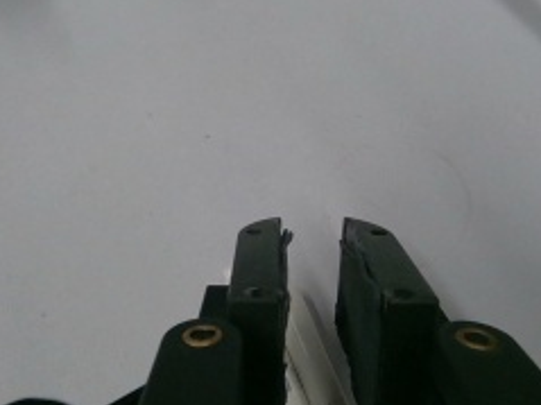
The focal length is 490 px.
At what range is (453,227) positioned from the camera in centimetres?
12.8

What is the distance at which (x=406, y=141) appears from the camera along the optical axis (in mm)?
142

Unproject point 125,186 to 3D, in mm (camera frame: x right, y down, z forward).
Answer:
(-44, -5, 149)

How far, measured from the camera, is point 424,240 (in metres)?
0.128

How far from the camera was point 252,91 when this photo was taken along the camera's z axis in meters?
0.159

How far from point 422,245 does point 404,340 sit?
0.200 feet

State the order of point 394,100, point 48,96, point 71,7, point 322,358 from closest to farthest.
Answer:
point 322,358, point 394,100, point 48,96, point 71,7

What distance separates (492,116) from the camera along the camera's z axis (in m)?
0.142

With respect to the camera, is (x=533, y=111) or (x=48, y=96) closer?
(x=533, y=111)

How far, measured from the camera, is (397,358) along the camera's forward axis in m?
0.070

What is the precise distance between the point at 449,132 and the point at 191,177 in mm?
76

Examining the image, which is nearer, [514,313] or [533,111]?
[514,313]

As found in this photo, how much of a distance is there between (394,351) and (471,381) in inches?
0.53

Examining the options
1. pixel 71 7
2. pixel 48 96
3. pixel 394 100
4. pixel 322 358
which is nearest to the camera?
pixel 322 358

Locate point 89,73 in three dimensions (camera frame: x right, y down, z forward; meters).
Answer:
(-0.064, -0.045, 0.174)

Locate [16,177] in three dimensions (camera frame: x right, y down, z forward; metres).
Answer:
(-0.082, -0.008, 0.157)

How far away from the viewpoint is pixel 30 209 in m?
0.150

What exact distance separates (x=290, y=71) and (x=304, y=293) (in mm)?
75

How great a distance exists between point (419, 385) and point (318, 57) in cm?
11.7

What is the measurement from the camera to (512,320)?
0.116 meters

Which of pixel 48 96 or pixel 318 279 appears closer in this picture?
pixel 318 279

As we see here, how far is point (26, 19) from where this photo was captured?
7.58 inches

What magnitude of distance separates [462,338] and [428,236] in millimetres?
64
